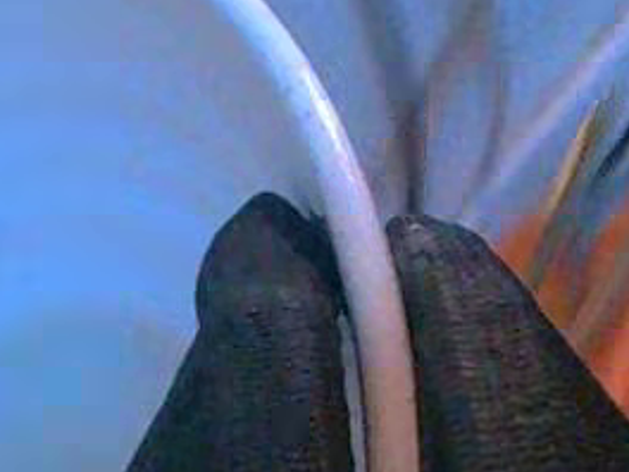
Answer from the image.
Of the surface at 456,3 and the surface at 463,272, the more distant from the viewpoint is the surface at 456,3.
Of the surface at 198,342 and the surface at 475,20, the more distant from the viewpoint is the surface at 475,20.
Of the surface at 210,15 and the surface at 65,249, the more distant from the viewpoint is the surface at 65,249.
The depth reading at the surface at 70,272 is 5.8 inches.
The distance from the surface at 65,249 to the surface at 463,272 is 3.5 inches.
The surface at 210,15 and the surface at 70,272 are 2.6 inches apart.
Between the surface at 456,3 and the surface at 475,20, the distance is 0.5 inches.
